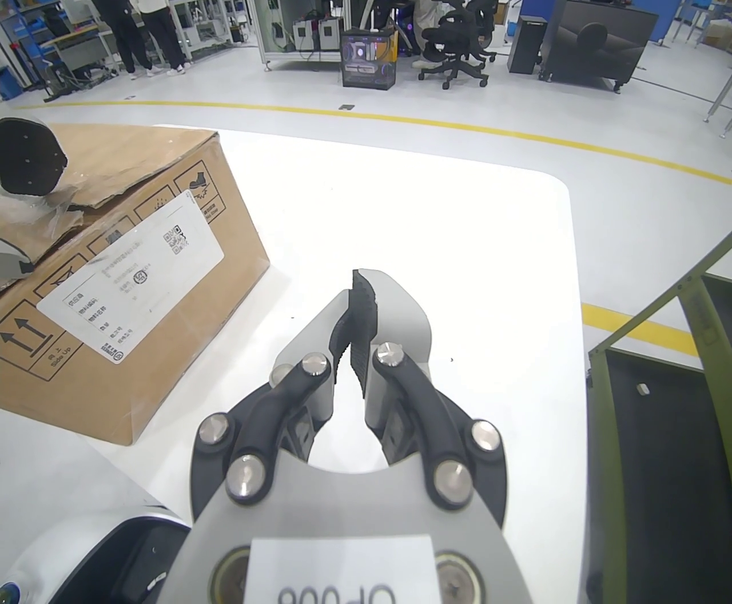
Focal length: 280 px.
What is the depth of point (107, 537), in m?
0.413
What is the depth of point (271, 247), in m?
0.376
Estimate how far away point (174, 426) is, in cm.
23.5
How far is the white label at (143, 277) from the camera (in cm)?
19.5
